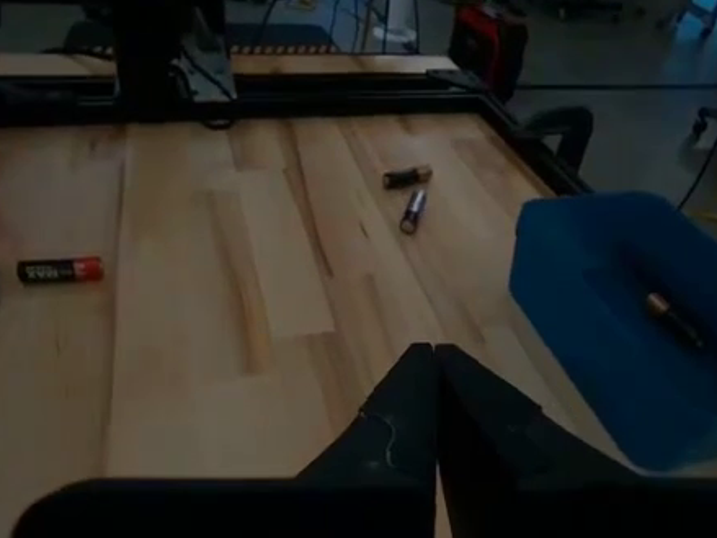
What's the range from the camera to the point at (182, 267)? Measure in metres. Answer in a sentence. The distance between the camera and the point at (182, 267) comes out to 0.382 m.
what is distance of the point at (397, 318) to the camera
Measure in metres. Answer in a sentence. The camera is separated from the point at (397, 318) by 0.362 m.
Work out how far the point at (242, 259) is from the camera's viewpoint. Measure in metres. Answer in a sentence. The estimated depth of the point at (242, 259) from the camera is 0.394 m.
Depth order question: does the point at (294, 90) come after the point at (694, 373) going away from the camera? True or false? True.
Estimate depth: the point at (471, 36). Measure in metres. Answer in a sentence. From the viewpoint of this photo, the point at (471, 36) is 2.858 m away.
